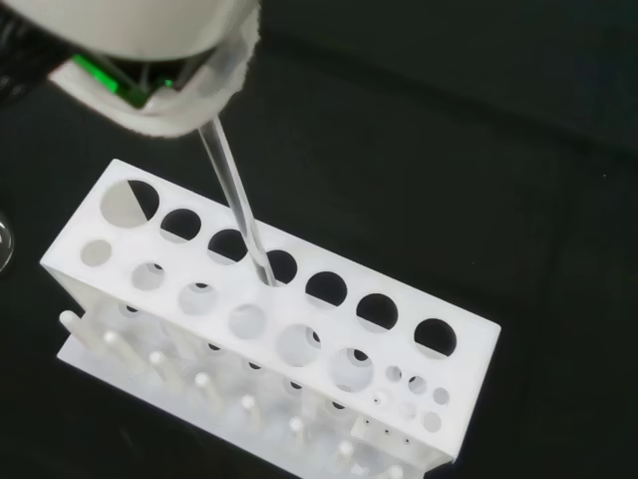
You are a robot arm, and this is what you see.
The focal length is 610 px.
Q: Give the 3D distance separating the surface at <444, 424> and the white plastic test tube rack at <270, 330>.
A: Around 9.6 cm, point to point.
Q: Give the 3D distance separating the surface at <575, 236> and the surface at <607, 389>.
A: Around 10.8 cm, point to point.
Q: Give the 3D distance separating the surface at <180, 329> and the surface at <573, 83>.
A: Around 37.0 cm, point to point.
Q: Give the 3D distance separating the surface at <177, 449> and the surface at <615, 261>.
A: Around 31.7 cm, point to point.
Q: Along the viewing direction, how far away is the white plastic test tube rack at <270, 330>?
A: Maybe 30.8 cm.
